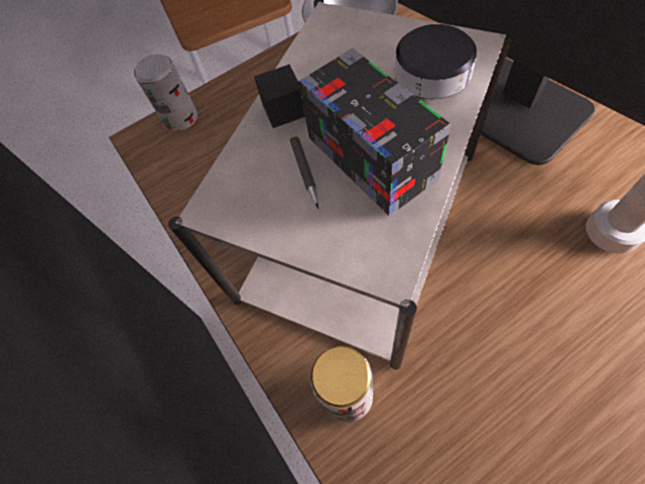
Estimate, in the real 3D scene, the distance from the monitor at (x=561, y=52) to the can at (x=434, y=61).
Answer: Close to 285 mm.
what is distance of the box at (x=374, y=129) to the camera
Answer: The depth is 360 mm.
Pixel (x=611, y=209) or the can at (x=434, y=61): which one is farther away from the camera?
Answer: Pixel (x=611, y=209), I'd say.
